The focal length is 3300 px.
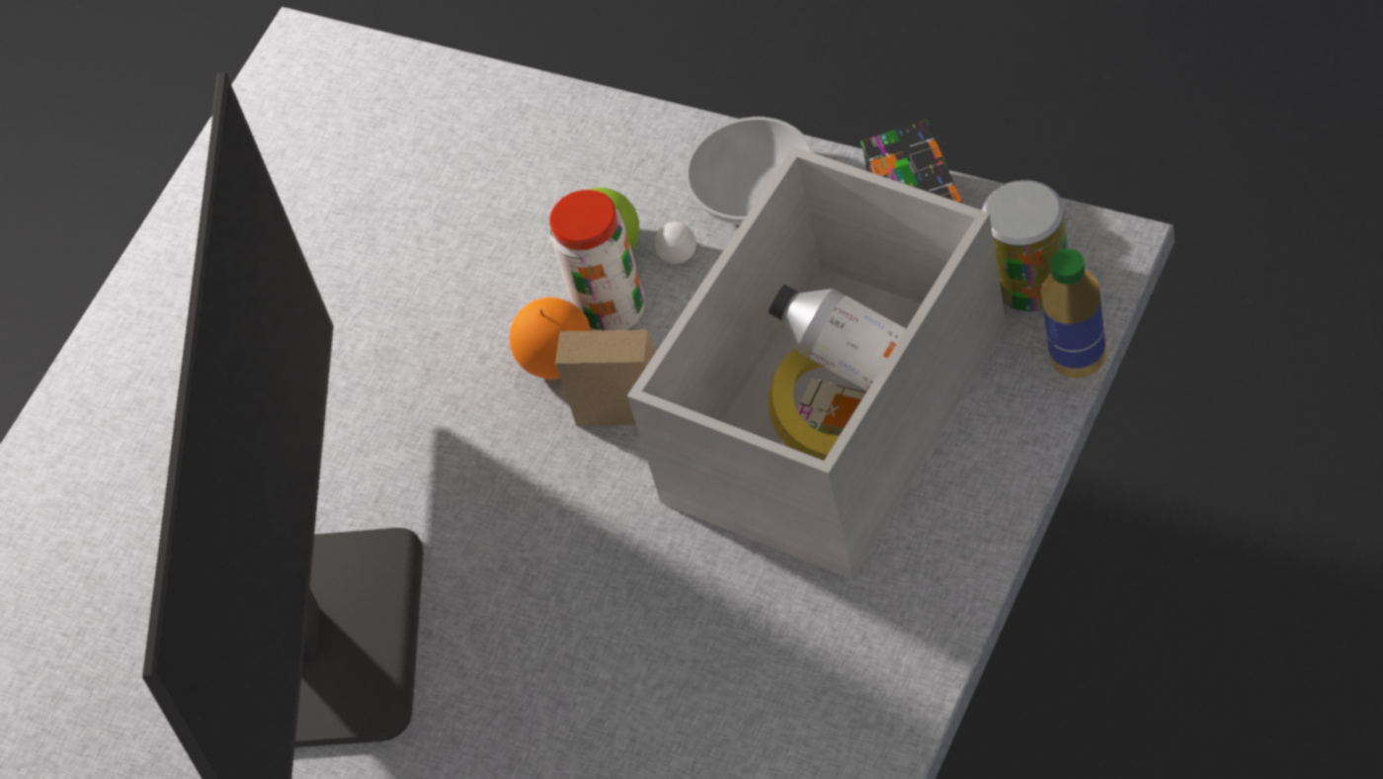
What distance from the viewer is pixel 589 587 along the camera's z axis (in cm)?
295.4

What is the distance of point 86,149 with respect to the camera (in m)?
4.281

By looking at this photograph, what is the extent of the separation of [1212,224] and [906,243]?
100.7 cm

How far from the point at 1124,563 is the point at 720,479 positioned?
0.902 meters

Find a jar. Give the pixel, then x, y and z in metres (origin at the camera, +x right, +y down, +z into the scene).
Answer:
(597, 260), at (-0.086, -0.118, 3.016)

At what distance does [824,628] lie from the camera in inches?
113.77

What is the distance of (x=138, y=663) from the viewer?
2987mm

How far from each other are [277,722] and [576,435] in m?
0.443

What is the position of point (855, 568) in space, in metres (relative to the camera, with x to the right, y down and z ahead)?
(0.145, 0.158, 2.911)

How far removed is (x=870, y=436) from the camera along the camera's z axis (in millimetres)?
2836

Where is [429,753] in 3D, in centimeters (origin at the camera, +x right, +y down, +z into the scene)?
(-22.9, 31.8, 288.2)

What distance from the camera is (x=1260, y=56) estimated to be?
159.44 inches

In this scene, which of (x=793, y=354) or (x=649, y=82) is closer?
(x=793, y=354)

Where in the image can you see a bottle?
[838, 332]

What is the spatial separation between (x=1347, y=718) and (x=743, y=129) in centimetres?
93.8

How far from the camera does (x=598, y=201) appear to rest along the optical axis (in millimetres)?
3020

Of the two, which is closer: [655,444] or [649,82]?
[655,444]

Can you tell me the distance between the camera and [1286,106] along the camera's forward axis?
399.9 cm

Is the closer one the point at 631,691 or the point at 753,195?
the point at 631,691
